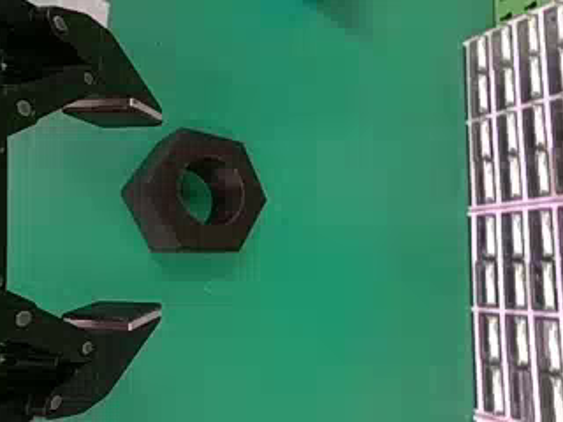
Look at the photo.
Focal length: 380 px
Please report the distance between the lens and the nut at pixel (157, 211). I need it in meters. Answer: 0.248m
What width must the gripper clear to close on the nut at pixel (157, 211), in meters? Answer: 0.100m
